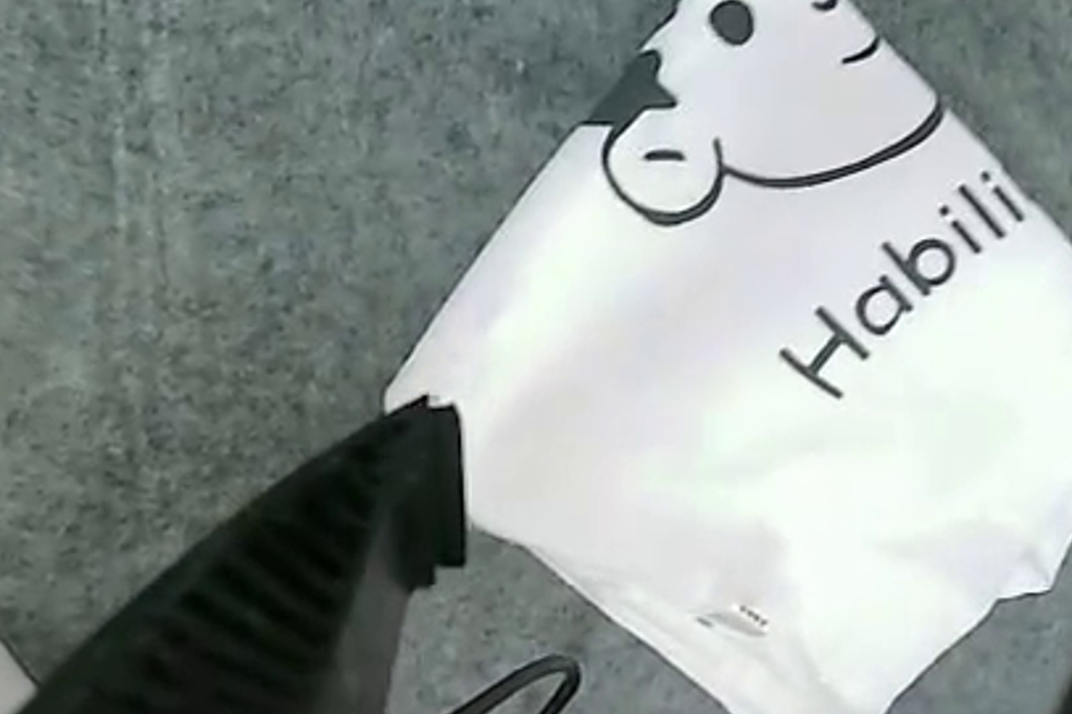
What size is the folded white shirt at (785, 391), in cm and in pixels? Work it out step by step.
Physical size ≈ 14.3 cm
Edges: (608, 615), (981, 144)
Apparent size = √((981 − 608)² + (615 − 144)²) = 601 px
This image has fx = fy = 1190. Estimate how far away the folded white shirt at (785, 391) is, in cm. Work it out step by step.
Distance from the camera = focal length × physical size / apparent size = 1190 × 14.3 / 601 = 28.3 cm
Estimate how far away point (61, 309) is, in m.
0.260
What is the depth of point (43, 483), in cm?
26.6
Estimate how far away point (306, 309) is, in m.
0.272
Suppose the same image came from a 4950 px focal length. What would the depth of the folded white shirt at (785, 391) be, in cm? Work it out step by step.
Distance from the camera = focal length × physical size / apparent size = 4950 × 14.3 / 601 = 117.8 cm
